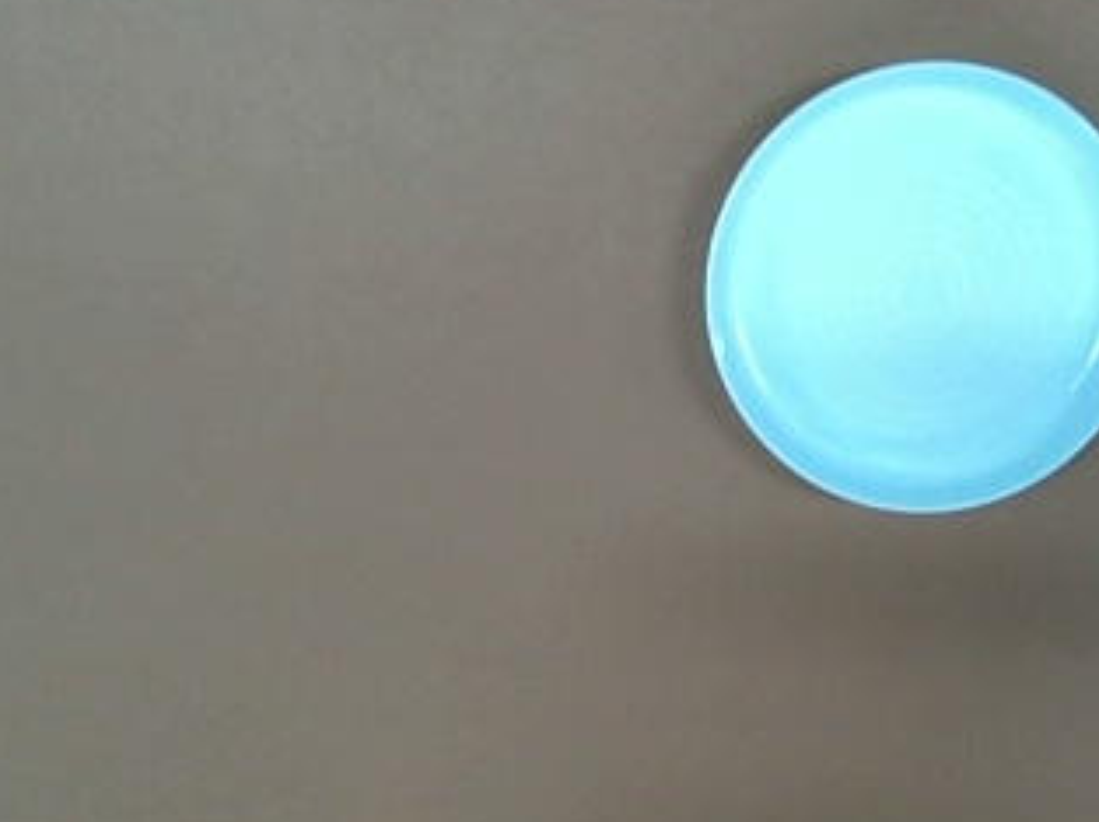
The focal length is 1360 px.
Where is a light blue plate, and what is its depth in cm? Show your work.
Location: (936, 264)
Edge pixels: (931, 64), (931, 512)
Size in pixels = 512 - 64 = 448 px
True size ≈ 18.6 cm
Depth = focal length * true size / size in pixels = 1360 * 18.6 / 448 = 56.5 cm
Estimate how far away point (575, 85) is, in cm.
56.2
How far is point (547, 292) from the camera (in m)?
0.578
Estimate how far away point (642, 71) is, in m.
0.562
